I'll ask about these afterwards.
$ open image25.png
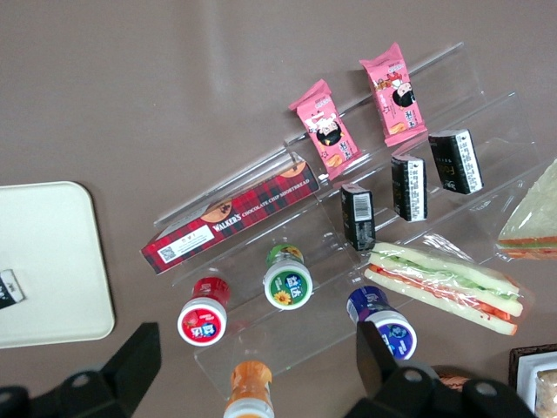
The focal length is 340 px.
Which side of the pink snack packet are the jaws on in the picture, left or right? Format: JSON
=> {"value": "left"}
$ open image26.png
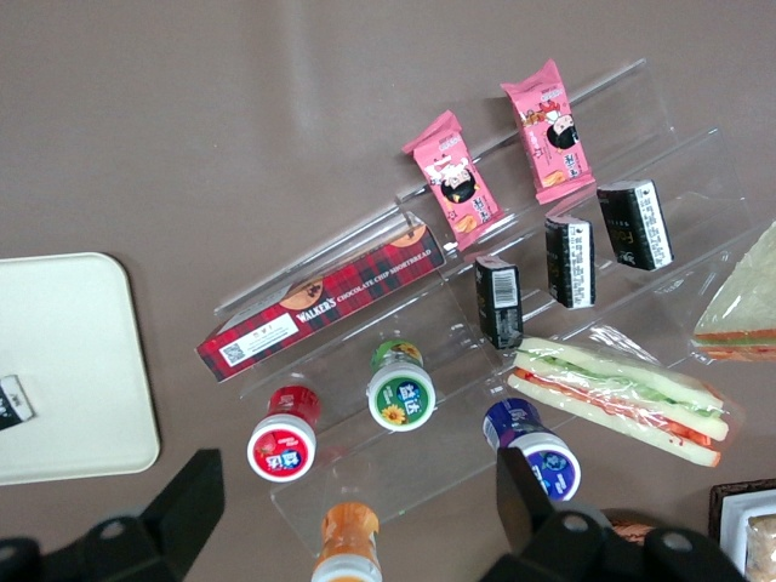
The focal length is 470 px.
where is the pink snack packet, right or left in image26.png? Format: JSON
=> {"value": "right"}
